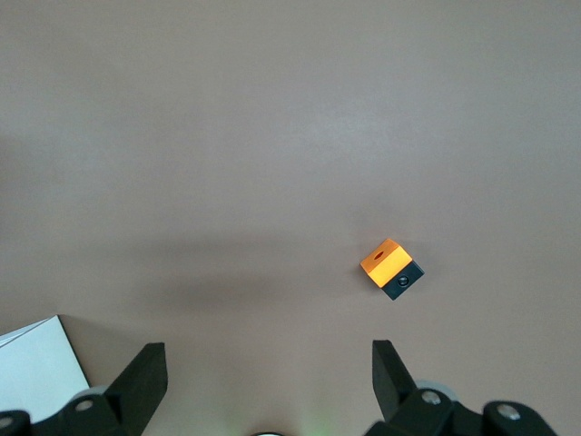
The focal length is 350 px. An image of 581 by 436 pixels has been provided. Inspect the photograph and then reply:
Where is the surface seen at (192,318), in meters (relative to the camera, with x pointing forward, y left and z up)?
(0.671, 0.192, -0.189)

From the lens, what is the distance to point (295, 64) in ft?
2.002

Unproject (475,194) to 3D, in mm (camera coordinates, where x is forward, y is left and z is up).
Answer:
(637, -333, 45)

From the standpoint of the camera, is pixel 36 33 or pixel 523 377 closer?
pixel 36 33

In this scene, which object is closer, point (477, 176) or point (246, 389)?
point (477, 176)

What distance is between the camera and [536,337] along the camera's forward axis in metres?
0.673

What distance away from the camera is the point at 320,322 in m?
0.672

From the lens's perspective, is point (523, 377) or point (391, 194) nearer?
point (391, 194)

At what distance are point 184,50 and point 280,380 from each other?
0.638 m

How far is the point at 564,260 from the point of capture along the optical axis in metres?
0.652

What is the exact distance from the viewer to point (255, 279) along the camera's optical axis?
0.660 metres

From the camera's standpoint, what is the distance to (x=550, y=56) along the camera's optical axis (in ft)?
1.984

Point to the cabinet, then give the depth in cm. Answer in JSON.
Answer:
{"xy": [27, 368], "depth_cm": 56.2}

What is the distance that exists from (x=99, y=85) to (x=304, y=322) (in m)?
0.570

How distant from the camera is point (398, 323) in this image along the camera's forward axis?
67.1cm

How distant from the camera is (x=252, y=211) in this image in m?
0.644

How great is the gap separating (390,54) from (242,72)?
10.21 inches

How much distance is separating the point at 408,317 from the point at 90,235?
0.618m
